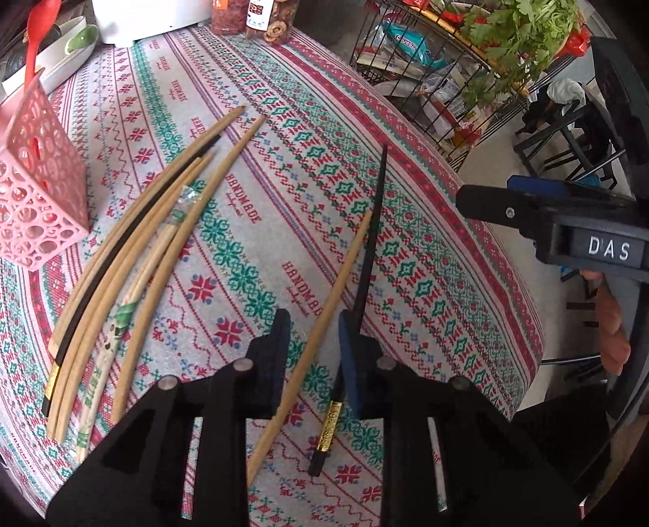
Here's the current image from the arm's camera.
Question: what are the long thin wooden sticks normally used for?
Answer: they're chopsticks, used for picking up food.

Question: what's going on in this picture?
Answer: a black gripper is held over a round table with a patterned cloth, where chopsticks are laid out near a pink basket and some jars.

Question: Is the patterned tablecloth located at (x=252, y=194) located more distant from the camera compared to point (x=291, y=454)?
Answer: yes

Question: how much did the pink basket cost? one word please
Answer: unknown

